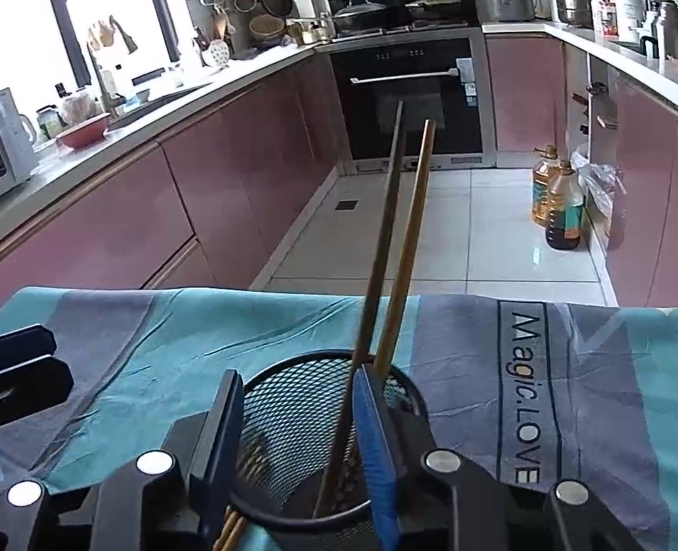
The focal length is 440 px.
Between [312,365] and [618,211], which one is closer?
[312,365]

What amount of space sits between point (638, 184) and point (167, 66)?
2082mm

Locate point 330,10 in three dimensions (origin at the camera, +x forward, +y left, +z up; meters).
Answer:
(2.266, 0.016, 1.584)

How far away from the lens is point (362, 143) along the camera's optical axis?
2336 millimetres

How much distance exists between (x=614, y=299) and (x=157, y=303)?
1.26 m

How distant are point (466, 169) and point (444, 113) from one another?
33.5 centimetres

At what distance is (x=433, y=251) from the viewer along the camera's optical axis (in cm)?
169.4

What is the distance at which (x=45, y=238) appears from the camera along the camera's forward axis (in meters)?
0.73

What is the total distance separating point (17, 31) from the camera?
1.10 m

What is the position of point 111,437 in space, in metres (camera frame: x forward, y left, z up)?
(0.282, 0.170, -0.125)

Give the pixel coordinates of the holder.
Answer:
(313, 465)

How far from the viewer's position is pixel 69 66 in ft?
4.53

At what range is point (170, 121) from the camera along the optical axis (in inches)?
43.35

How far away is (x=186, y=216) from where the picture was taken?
1192 mm

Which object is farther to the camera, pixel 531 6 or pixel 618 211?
pixel 531 6

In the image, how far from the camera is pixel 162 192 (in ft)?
3.55

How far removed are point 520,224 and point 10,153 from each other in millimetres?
1804

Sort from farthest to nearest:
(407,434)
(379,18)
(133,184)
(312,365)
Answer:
(379,18)
(133,184)
(312,365)
(407,434)
